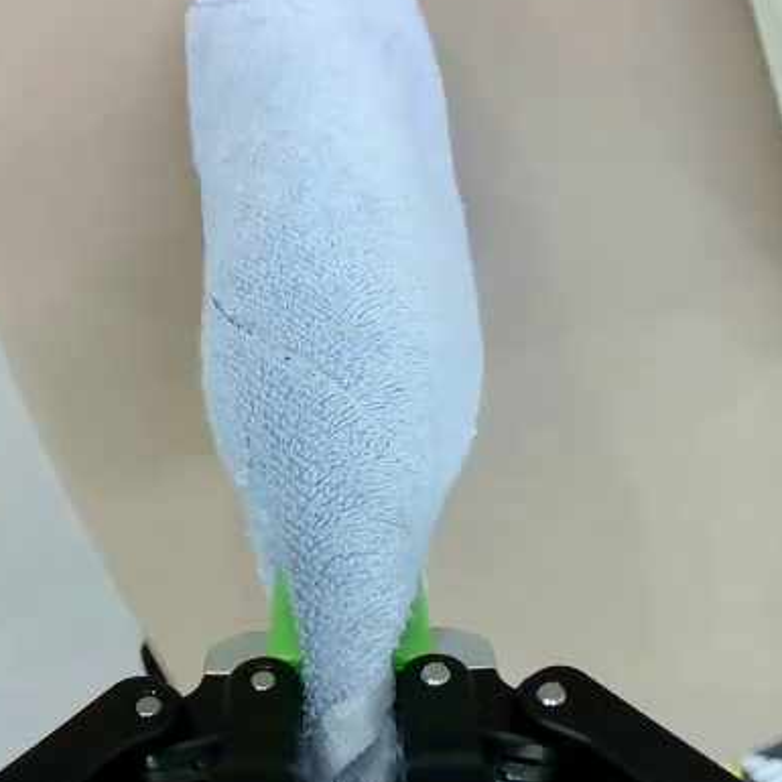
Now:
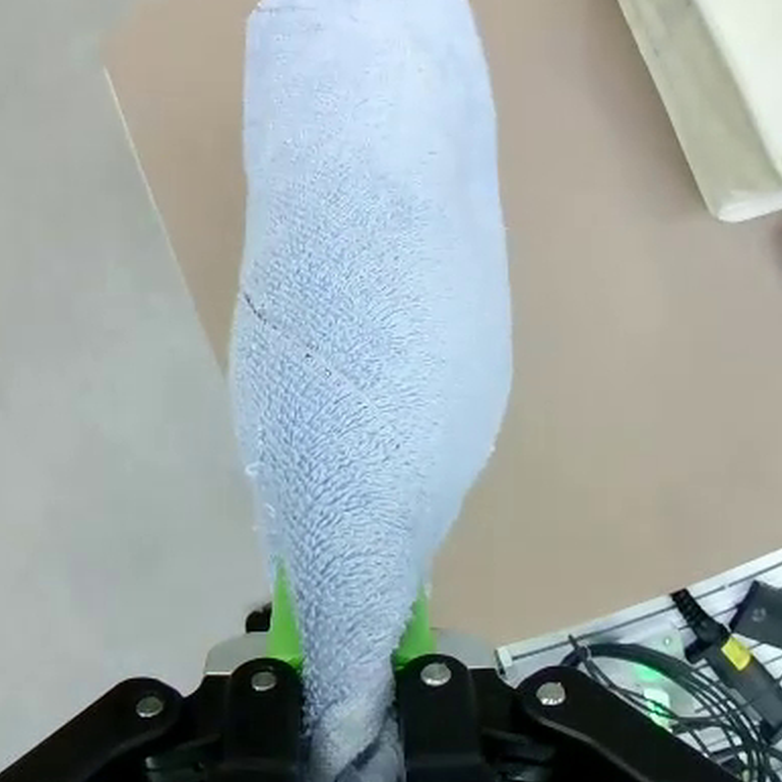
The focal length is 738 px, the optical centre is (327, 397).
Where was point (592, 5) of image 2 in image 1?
[718, 17]
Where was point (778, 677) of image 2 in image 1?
[766, 780]
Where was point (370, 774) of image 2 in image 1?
moved
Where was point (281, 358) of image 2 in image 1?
moved
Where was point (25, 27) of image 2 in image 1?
out of view
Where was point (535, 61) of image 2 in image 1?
[631, 99]
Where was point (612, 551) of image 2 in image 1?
hidden
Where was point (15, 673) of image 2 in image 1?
out of view
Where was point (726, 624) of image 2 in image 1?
hidden
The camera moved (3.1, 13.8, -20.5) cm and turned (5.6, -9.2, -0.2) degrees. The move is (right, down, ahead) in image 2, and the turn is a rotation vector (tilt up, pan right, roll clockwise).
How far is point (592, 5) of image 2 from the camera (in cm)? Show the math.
Match in image 1: (718, 17)
Lens distortion: too large to triangulate
Estimated depth ≈ 46.3 cm
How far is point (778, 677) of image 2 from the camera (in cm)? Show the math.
Match in image 1: (766, 780)
Lens distortion: too large to triangulate
Estimated depth ≈ 68.0 cm
